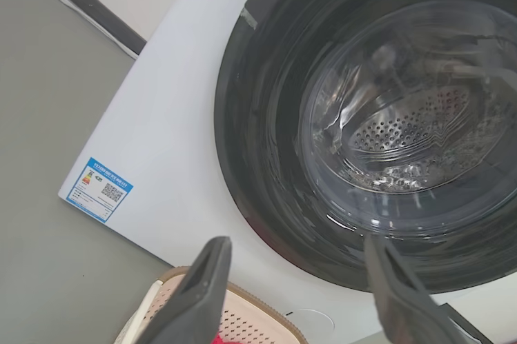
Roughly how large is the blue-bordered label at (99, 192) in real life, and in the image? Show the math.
Physical size ≈ 7.2 cm
Edges: (78, 178), (118, 205)
Size in the image = √((118 − 78)² + (205 − 178)²) = 48 px
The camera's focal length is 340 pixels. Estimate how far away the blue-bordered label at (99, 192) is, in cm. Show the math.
Depth = focal length × physical size ÷ size in the image = 340 × 7.2 ÷ 48 = 51.0 cm
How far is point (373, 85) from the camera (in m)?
0.438
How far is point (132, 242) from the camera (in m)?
0.624
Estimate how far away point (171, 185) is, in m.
0.519
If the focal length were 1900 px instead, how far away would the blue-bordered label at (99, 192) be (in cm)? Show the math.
Depth = focal length × physical size ÷ size in the image = 1900 × 7.2 ÷ 48 = 285.0 cm
